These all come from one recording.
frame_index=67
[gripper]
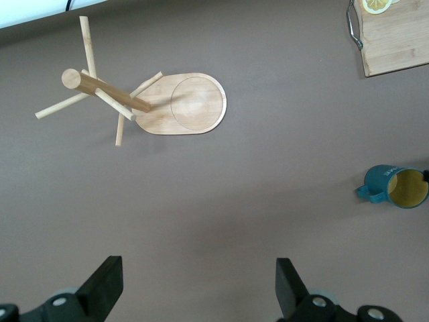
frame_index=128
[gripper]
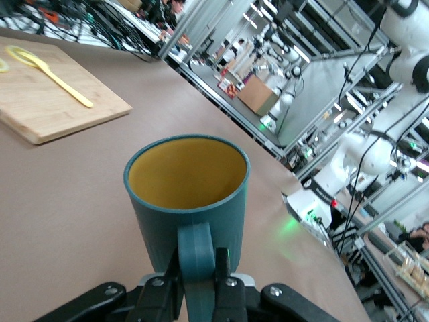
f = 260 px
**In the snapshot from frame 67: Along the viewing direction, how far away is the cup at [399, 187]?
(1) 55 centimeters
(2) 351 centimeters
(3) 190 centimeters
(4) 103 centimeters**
(1)

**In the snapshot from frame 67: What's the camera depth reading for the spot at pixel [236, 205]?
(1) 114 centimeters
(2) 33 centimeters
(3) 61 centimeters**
(3)

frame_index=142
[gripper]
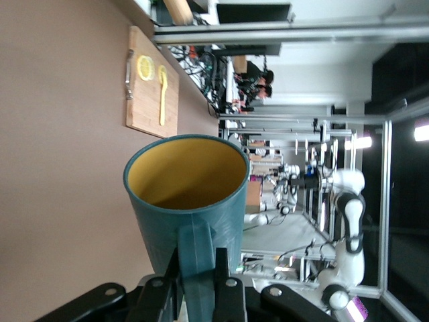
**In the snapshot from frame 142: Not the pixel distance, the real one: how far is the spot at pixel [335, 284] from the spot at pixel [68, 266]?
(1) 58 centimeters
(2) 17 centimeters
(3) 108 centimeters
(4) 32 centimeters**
(3)

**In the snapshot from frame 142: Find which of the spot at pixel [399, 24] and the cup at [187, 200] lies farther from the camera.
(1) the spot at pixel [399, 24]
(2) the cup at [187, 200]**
(1)

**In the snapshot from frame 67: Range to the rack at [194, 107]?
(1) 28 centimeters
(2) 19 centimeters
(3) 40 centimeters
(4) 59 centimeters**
(4)

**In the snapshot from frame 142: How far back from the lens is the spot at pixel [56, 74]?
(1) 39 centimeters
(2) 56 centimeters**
(1)

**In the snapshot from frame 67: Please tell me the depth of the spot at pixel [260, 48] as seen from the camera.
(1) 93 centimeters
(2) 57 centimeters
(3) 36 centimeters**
(2)

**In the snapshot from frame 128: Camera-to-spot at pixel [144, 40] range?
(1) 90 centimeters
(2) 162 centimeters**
(2)

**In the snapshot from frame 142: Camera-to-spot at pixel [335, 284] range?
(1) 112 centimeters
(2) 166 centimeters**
(1)

